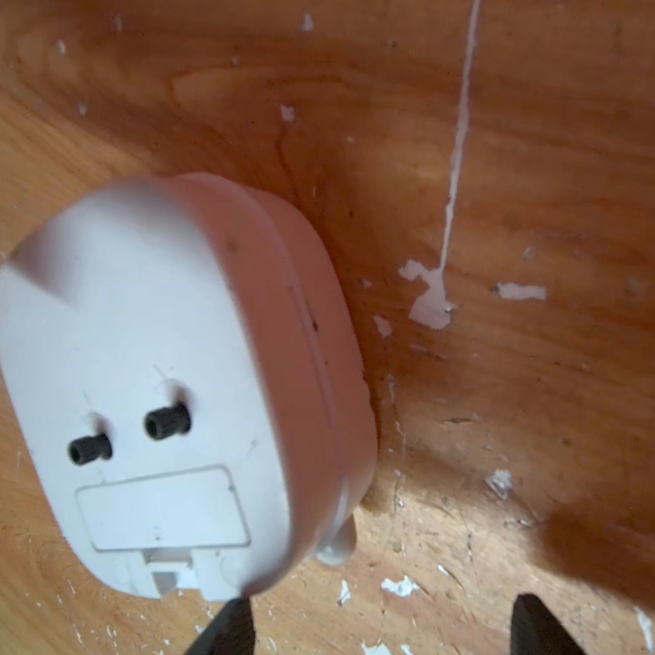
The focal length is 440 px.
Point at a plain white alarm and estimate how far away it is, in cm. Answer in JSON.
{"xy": [180, 360], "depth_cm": 9.2}
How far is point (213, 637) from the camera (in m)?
0.080
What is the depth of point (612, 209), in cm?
8.6
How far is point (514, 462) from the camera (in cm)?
10.5
